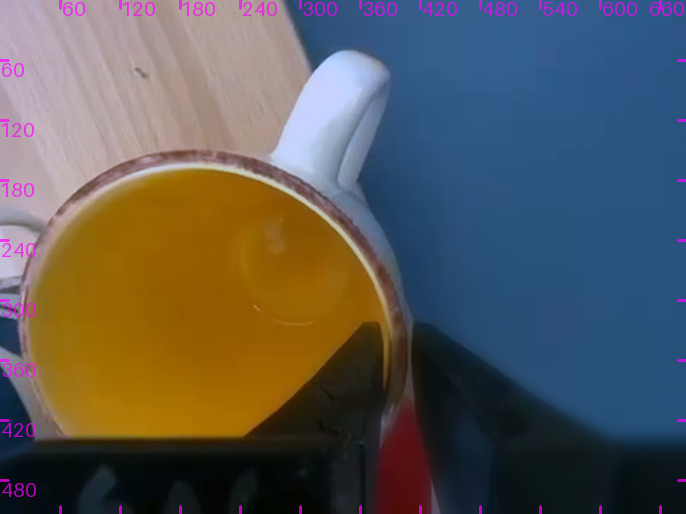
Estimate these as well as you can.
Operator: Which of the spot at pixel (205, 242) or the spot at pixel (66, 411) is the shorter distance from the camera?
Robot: The spot at pixel (66, 411).
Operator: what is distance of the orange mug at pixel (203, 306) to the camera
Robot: Around 14.4 cm.
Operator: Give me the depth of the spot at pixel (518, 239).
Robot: Around 22.9 cm.
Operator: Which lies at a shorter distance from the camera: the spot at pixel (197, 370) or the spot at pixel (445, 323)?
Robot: The spot at pixel (197, 370).
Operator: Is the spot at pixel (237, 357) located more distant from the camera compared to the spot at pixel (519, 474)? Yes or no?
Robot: Yes.
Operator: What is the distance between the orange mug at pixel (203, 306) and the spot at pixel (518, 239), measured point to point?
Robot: Around 15.7 cm.
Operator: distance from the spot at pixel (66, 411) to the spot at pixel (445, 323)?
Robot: Around 17.8 cm.
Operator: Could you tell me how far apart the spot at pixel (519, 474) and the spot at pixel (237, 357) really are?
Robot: Around 10.9 cm.
